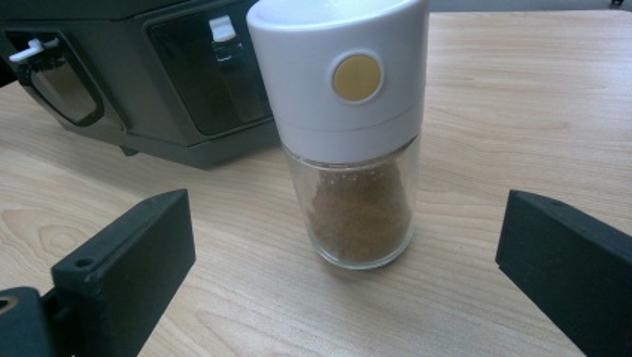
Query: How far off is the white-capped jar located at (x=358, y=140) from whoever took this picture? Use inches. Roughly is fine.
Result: In camera coordinates, the white-capped jar located at (x=358, y=140) has a depth of 4 in.
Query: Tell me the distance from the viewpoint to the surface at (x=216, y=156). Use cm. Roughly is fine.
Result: The camera sees the surface at (x=216, y=156) at a depth of 25 cm.
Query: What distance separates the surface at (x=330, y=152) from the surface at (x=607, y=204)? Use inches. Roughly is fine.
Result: Measured point to point, the surface at (x=330, y=152) and the surface at (x=607, y=204) are 7 in apart.
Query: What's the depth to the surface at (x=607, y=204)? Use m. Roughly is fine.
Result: The camera is separated from the surface at (x=607, y=204) by 0.18 m.
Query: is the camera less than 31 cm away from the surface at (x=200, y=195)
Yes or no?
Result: Yes.
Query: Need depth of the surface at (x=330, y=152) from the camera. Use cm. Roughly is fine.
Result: In camera coordinates, the surface at (x=330, y=152) has a depth of 11 cm.
